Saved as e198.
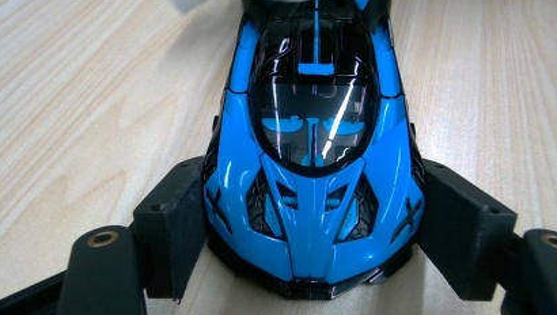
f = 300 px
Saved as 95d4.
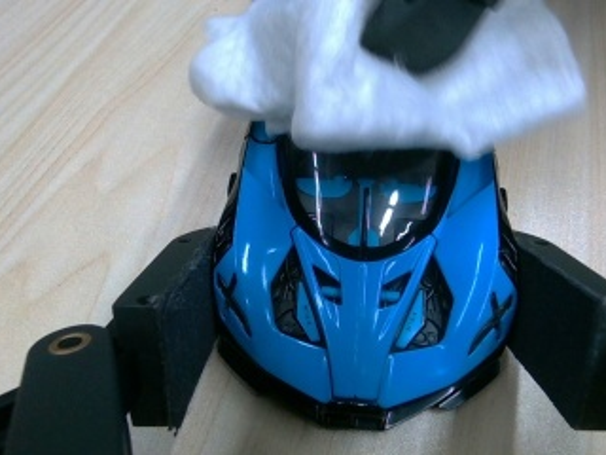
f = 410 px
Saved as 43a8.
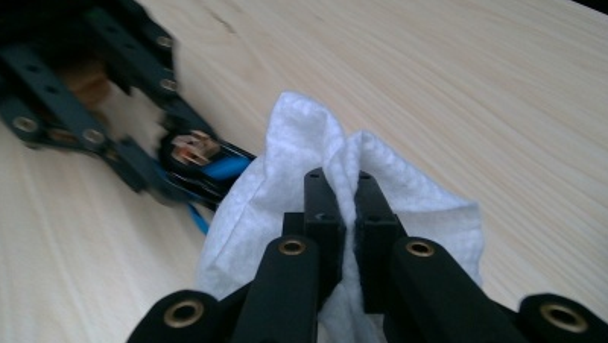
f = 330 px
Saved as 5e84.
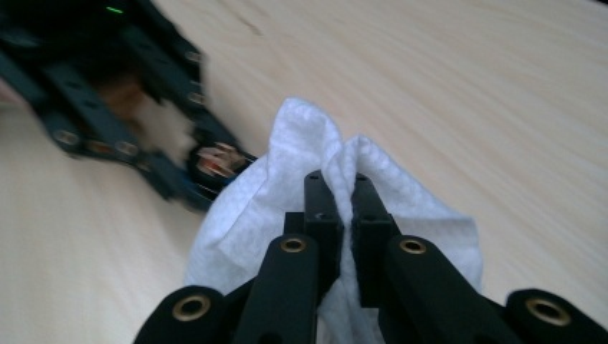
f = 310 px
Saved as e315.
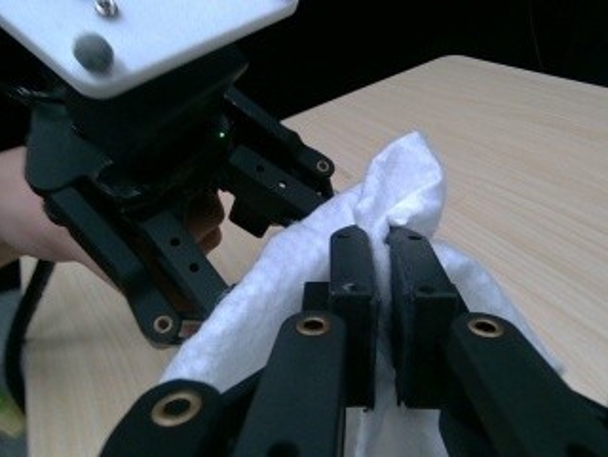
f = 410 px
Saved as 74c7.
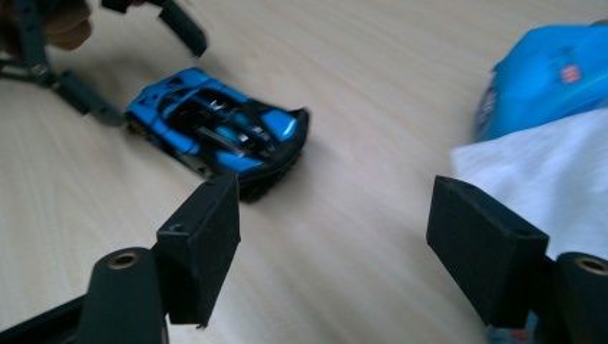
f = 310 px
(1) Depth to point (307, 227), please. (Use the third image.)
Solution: 73 millimetres or so.
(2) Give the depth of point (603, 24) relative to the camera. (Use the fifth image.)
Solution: Maybe 1269 millimetres.
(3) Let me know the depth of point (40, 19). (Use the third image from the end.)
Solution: It's roughly 131 millimetres from the lens.
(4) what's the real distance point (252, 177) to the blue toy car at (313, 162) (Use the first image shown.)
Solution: Around 17 millimetres.
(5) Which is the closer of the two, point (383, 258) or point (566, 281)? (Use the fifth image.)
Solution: Point (383, 258) is closer.
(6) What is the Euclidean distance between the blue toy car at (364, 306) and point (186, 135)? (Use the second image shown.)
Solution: Roughly 94 millimetres in a straight line.
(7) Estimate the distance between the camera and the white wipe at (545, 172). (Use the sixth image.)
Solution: About 130 millimetres.
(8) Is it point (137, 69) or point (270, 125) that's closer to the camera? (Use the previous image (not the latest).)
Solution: That's point (137, 69).
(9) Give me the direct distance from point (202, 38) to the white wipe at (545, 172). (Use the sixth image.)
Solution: Just about 233 millimetres.
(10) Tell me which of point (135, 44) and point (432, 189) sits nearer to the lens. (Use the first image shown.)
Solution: Going with point (432, 189).
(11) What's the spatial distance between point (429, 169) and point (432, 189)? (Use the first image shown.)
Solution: It's about 7 millimetres.
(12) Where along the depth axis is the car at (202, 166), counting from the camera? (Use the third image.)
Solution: The camera is 136 millimetres from the car at (202, 166).
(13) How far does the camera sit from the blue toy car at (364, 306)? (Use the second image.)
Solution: 76 millimetres, roughly.
